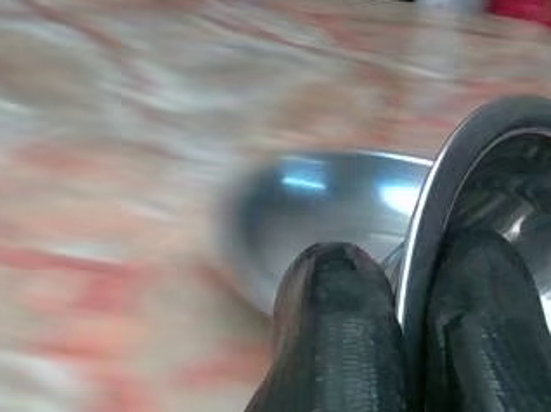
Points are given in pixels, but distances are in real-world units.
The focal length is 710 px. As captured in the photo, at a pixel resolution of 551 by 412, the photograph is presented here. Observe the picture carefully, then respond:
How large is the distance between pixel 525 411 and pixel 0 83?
0.513 m

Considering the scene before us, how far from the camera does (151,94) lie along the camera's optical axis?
1.759ft

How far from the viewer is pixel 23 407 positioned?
0.253 metres

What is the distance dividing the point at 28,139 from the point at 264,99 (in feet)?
0.629

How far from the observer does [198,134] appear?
19.08 inches

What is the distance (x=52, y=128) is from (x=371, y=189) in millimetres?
211

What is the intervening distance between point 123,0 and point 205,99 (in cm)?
31.2

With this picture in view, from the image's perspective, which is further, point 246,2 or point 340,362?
point 246,2

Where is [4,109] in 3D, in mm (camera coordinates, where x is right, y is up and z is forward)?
(-175, 62, 476)

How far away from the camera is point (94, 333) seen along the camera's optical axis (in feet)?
0.960

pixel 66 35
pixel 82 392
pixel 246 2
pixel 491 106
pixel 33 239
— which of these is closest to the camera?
pixel 491 106

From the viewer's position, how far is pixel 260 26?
772mm

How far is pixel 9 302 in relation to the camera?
30.4cm

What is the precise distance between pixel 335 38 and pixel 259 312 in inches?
20.36

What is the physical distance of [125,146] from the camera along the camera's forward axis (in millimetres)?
452

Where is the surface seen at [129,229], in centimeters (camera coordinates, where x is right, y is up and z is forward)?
(-7.4, -1.2, 36.6)

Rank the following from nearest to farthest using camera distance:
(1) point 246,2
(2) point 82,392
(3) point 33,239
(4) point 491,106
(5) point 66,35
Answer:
(4) point 491,106 → (2) point 82,392 → (3) point 33,239 → (5) point 66,35 → (1) point 246,2

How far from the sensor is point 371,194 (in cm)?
38.4

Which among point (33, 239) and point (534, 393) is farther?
point (33, 239)

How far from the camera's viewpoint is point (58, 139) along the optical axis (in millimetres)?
449

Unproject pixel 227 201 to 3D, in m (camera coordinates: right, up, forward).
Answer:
(-0.022, 0.002, 0.339)
